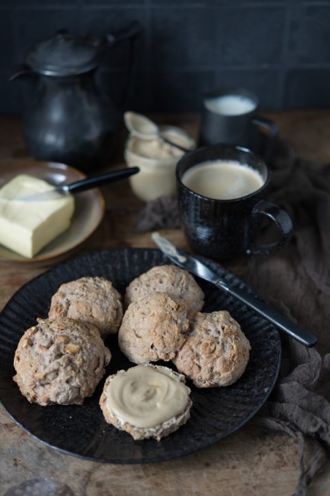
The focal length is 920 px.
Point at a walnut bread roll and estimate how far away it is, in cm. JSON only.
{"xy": [60, 362], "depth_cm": 77.0}
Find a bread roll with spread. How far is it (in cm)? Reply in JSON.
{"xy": [146, 401], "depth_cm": 75.4}
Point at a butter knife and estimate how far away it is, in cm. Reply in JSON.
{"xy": [234, 291], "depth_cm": 86.1}
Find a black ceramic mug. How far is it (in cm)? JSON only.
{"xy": [228, 214], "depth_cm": 89.2}
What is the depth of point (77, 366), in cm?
77.3
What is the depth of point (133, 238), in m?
0.996
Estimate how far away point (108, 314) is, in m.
0.830
